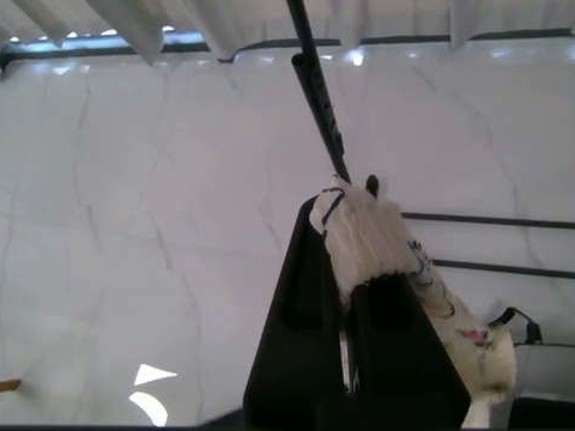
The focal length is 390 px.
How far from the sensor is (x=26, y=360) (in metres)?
1.383

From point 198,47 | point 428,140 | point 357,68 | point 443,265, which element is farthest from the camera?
point 198,47

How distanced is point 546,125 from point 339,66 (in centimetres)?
75.3

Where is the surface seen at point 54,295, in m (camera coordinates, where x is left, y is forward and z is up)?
(0.871, 1.465, -0.299)

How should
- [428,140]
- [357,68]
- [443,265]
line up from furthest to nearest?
[357,68] > [428,140] > [443,265]

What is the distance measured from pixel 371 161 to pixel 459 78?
432 mm

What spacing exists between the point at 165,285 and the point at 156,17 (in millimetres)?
1165

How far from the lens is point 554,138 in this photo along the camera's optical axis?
115.5 centimetres

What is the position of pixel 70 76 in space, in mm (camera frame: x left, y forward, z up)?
(1099, 1980, 708)

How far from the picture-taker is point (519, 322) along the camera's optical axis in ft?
3.239

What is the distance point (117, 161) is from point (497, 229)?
1.458 metres

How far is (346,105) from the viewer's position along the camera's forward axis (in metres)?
1.428

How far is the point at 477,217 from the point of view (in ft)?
3.708

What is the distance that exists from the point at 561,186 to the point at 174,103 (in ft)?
4.819

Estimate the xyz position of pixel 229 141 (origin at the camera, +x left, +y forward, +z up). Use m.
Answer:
(0.224, 1.520, 0.287)

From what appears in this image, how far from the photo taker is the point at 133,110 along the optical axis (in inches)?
68.62

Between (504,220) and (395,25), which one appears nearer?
(504,220)

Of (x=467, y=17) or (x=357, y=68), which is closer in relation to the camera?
(x=467, y=17)

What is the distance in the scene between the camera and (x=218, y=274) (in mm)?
1304

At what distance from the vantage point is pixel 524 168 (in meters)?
1.147

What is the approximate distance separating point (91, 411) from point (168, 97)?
1.242m

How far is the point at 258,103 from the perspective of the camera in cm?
155.7
